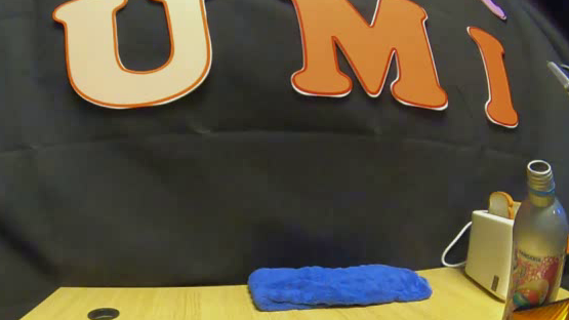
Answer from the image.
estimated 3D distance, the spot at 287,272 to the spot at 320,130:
29.9 centimeters
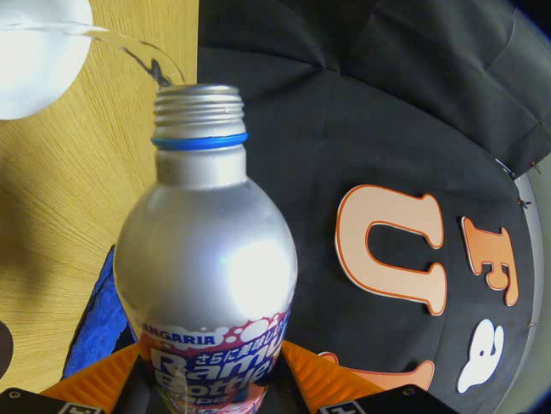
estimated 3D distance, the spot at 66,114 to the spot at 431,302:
64.8 centimeters
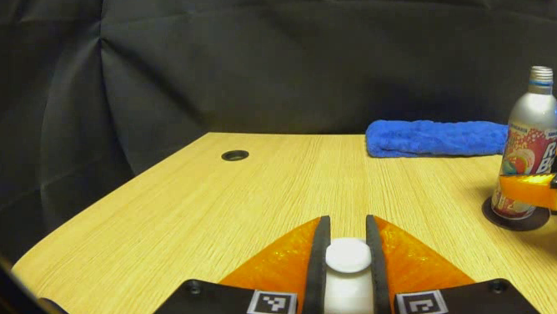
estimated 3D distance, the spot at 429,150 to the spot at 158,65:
63.2 centimeters
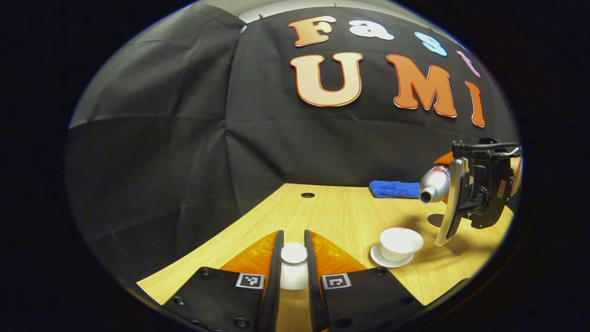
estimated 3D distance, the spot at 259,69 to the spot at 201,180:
62.4 centimeters
